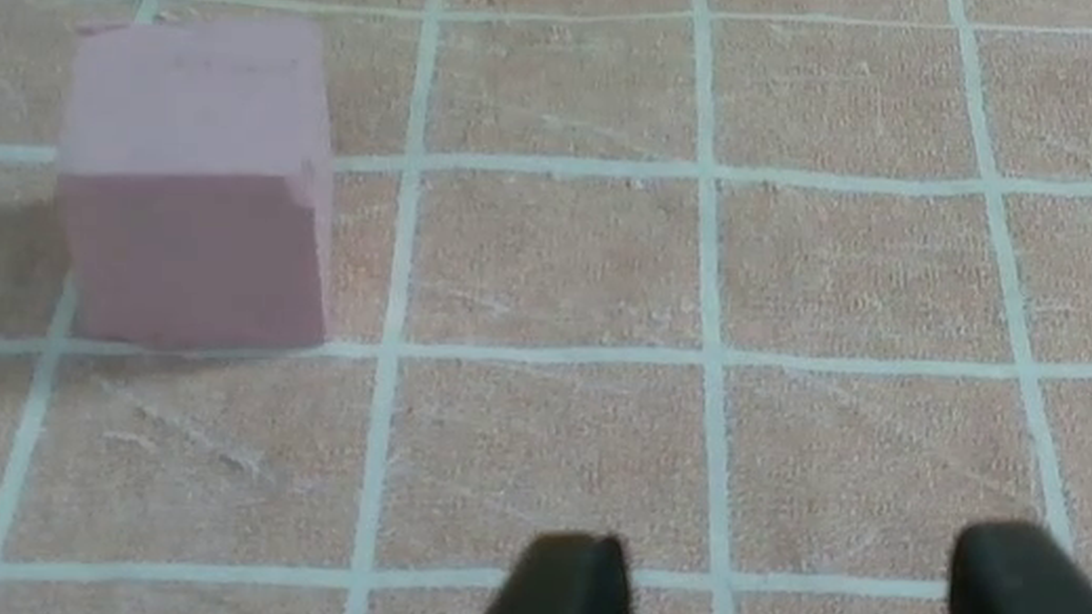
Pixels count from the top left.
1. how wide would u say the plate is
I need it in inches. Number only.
plate not visible
2. To pick up the cube, how wide is it across, in inches? Number only.
1.4
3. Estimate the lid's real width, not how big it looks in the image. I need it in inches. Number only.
lid not found
